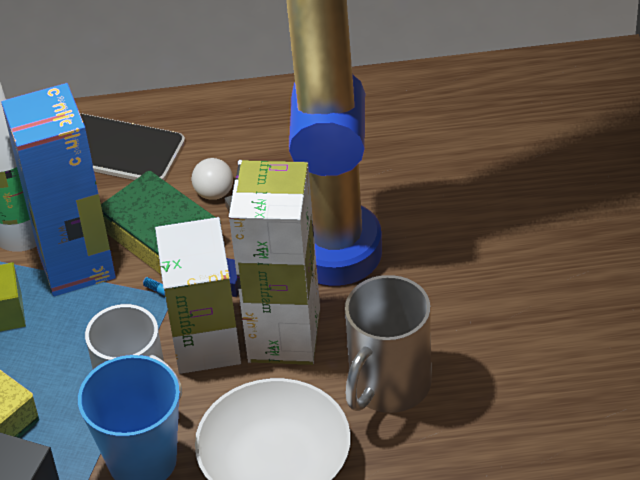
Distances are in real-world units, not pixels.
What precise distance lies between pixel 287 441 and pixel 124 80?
138.6cm

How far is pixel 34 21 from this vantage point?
10.152ft

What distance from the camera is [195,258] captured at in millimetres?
1696

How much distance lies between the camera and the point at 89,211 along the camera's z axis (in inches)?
69.83

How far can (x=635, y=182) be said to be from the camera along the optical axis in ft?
6.248

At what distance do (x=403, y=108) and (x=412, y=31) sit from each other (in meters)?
1.048

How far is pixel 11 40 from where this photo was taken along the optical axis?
3064 mm

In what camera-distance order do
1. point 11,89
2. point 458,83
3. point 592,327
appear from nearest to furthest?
point 592,327, point 458,83, point 11,89

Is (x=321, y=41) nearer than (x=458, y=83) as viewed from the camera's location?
Yes

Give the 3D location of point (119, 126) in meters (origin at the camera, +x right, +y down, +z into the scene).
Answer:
(-0.216, -0.122, 1.991)

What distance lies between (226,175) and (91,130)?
0.603 feet

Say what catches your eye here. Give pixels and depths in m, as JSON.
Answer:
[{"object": "ball", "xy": [212, 178], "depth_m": 1.889}, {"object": "bowl", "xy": [273, 433], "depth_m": 1.706}]

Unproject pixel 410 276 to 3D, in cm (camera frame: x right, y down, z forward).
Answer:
(9.0, 3.6, 183.4)

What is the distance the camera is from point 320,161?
171.0 centimetres

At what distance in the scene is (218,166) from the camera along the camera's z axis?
1895mm

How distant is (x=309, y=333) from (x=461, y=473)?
0.194 m

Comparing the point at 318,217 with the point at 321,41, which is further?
the point at 318,217

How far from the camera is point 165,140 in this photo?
6.471 feet
